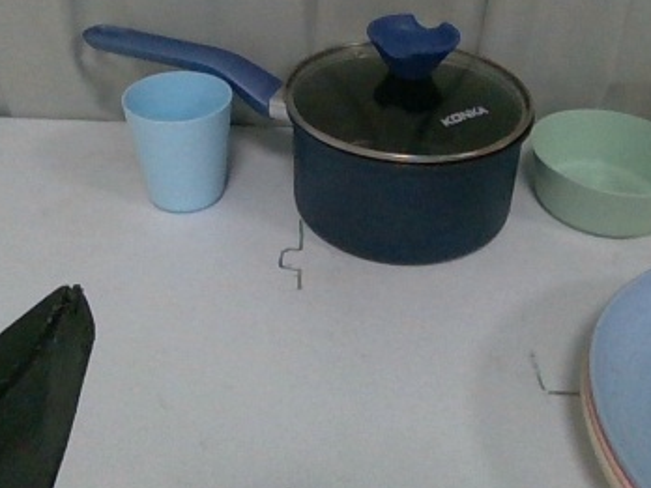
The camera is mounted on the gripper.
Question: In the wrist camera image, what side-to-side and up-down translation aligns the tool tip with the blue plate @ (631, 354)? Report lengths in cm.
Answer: right by 16.8, then down by 23.9

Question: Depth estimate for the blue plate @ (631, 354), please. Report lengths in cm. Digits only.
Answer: 40.9

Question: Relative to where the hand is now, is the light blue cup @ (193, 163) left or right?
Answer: left

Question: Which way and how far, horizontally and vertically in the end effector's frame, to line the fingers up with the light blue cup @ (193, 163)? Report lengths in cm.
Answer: left by 9.1, then down by 20.9

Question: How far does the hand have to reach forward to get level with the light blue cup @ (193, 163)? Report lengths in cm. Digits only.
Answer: 36.7

